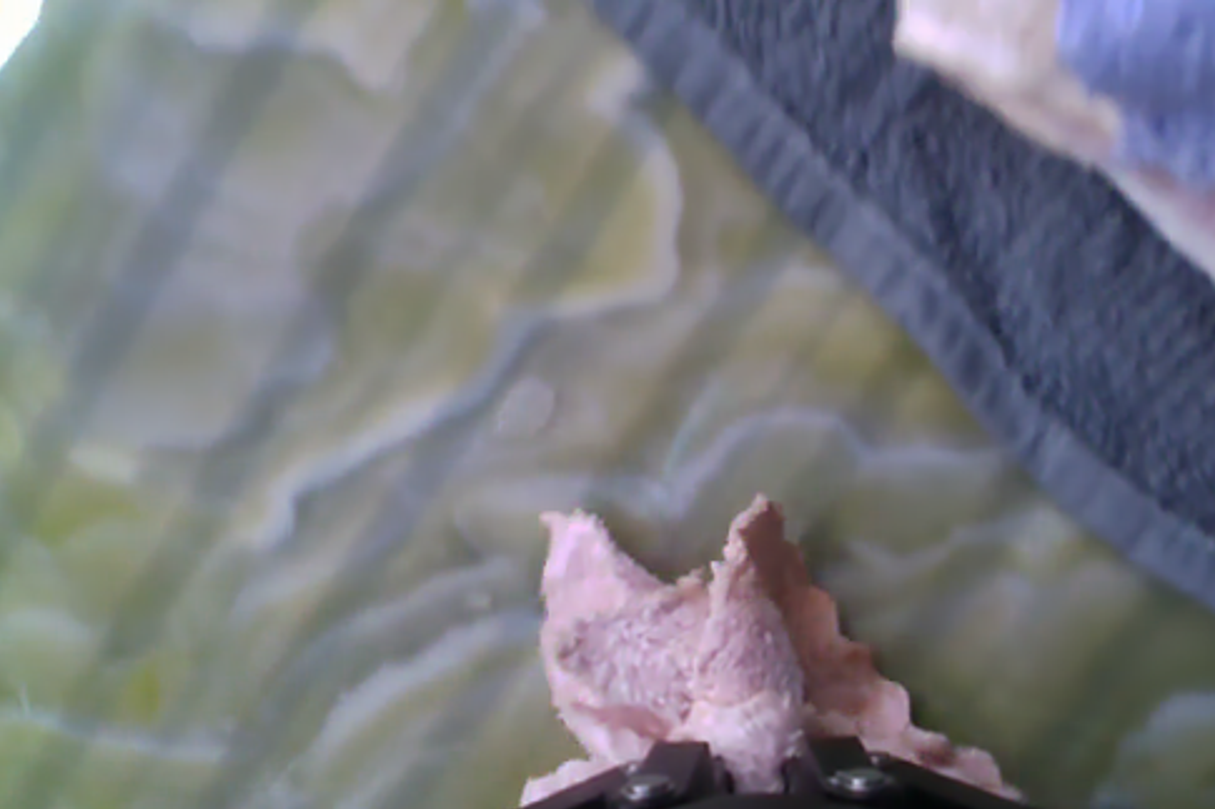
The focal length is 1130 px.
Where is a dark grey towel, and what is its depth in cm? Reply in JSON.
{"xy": [1133, 386], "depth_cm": 24.9}
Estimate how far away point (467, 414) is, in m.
0.270
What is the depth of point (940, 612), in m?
0.268
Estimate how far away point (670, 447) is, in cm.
26.7
